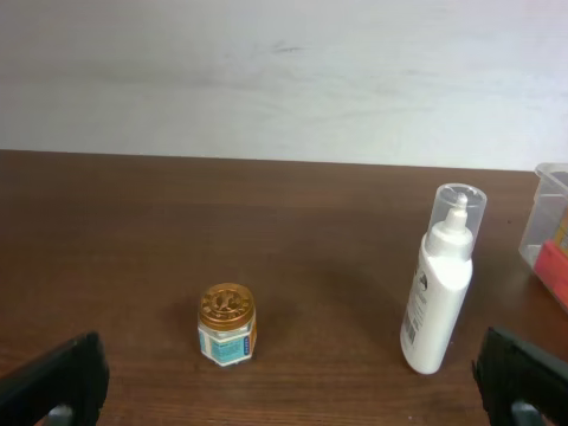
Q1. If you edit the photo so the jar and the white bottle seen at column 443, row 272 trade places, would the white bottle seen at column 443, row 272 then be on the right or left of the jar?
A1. left

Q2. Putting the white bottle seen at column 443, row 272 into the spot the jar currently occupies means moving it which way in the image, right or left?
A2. left

